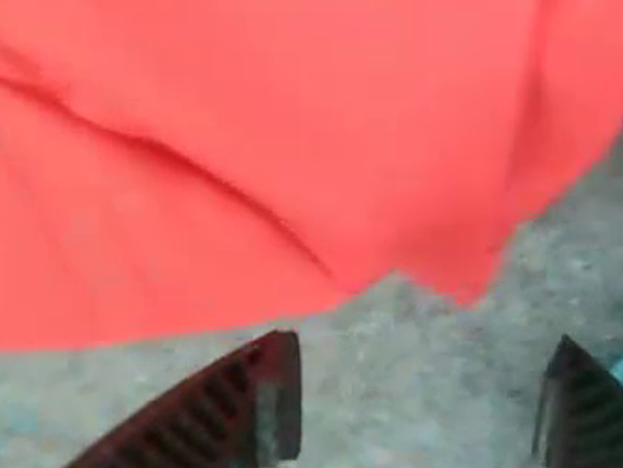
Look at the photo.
Distance of the spot at (534,407) from the lens (inches)?

roughly 7 inches

The red shirt @ (206,53) is how far from the camera (inches)?

roughly 6 inches

Distance of the spot at (406,240) from the lens (inches)?

roughly 6 inches

